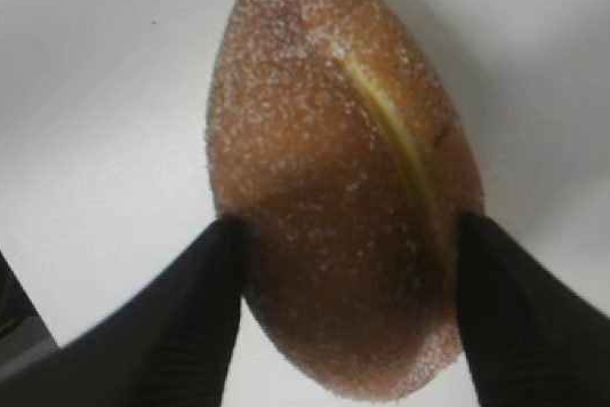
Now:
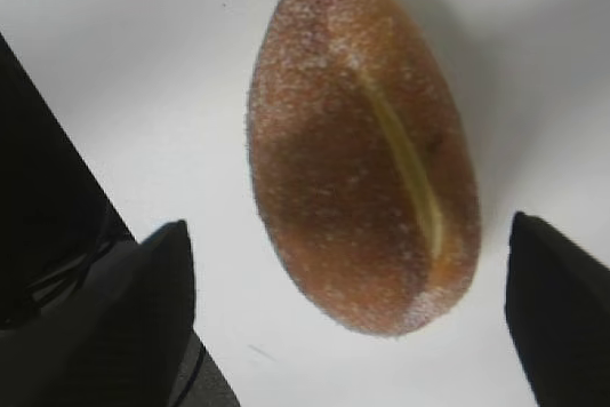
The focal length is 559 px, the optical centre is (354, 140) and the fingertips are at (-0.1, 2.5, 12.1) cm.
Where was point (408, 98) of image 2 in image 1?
[407, 85]
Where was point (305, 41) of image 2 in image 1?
[278, 31]
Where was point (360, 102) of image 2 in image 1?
[351, 94]
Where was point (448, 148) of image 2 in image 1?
[455, 143]
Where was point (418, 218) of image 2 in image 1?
[427, 234]
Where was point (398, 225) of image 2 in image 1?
[405, 243]
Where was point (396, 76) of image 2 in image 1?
[392, 60]
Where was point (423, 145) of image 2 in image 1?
[427, 139]
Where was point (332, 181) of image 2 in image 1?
[325, 192]
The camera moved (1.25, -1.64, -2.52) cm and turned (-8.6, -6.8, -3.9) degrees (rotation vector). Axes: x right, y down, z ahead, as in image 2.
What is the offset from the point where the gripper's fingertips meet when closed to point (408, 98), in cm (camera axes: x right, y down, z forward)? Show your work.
Match in image 1: (407, 85)
Lens distortion: small
Without the rotation = (407, 85) rotated by (8.6, 6.8, 3.9) degrees = (484, 3)
Shift in y = 3 - 98 = -95 px
Pixels from centre = 3 - 140 = -137 px
Depth = (focal length * move down - pixels from centre * move ahead) / shift = (559 * (-1.64) - (-137) * (-2.52)) / (-95) = (-916.76 - 345.24) / (-95) = -1262 / (-95) = 13.3 cm
Right of the camera = (x - centre x) * depth / focal length = (408 - 354) * 13.3 / 559 = 1.3 cm
Down from the camera = (y - centre y) * depth / focal length = (98 - 140) * 13.3 / 559 = -1.0 cm
From the fingertips = (right, down, depth) - fingertips = (1.3, -1.0, 13.3) - (-0.1, 2.5, 12.1) = (1.4, -3.5, 1.2) cm
Between the fingers? no
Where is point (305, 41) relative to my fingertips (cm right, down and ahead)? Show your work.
Match in image 1: (278, 31)
Lens distortion: small
Without the rotation = (278, 31) rotated by (8.6, 6.8, 3.9) degrees = (354, -61)
Shift in y = -61 - 41 = -102 px
Pixels from centre = -61 - 140 = -201 px
Depth = (focal length * move down - pixels from centre * move ahead) / shift = (559 * (-1.64) - (-201) * (-2.52)) / (-102) = (-916.76 - 506.52) / (-102) = -1423.28 / (-102) = 14.0 cm
Right of the camera = (x - centre x) * depth / focal length = (305 - 354) * 14.0 / 559 = -1.2 cm
Down from the camera = (y - centre y) * depth / focal length = (41 - 140) * 14.0 / 559 = -2.5 cm
From the fingertips = (right, down, depth) - fingertips = (-1.2, -2.5, 14.0) - (-0.1, 2.5, 12.1) = (-1.1, -5.0, 1.9) cm
Between the fingers? no
